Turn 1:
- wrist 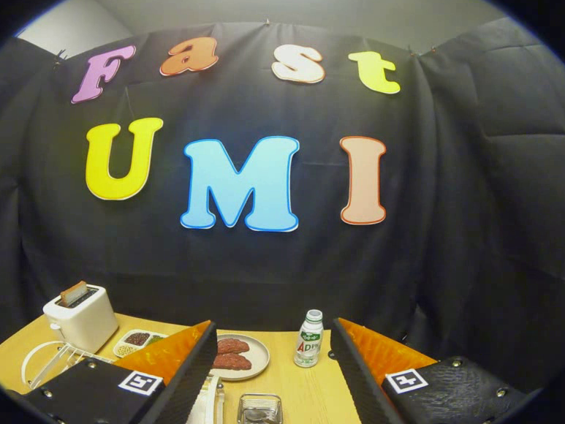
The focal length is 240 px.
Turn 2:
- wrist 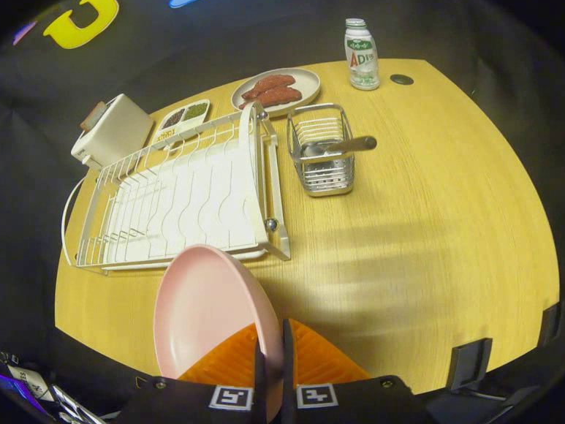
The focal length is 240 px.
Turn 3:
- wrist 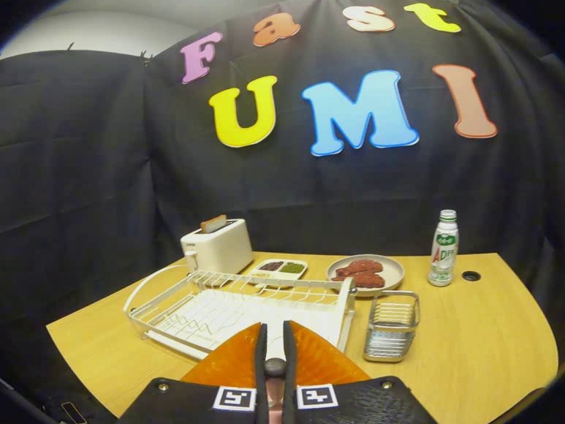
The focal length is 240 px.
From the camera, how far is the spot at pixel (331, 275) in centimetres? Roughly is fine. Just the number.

61

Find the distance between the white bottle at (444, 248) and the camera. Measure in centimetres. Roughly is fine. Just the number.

43

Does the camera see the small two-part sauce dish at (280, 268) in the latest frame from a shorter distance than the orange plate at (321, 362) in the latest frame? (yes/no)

no

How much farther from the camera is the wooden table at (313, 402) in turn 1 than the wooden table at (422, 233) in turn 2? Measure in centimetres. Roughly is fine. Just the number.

8

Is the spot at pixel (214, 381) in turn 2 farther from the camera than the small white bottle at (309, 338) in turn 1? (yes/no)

no

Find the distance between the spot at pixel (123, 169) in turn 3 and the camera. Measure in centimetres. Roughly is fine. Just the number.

90

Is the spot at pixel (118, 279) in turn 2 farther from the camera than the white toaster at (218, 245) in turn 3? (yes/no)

no

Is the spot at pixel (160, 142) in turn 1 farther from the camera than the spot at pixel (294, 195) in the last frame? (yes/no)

no

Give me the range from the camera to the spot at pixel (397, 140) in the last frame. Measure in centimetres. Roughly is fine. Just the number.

65

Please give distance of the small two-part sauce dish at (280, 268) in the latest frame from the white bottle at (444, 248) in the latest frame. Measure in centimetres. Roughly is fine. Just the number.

46

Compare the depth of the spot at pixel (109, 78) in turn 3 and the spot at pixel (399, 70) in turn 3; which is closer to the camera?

spot at pixel (399, 70) in turn 3

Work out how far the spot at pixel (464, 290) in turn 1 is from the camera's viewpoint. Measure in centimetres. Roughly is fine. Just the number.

58

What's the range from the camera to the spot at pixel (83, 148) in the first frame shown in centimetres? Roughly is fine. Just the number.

62

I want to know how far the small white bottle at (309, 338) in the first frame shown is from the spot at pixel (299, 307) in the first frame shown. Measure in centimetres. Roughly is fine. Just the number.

25

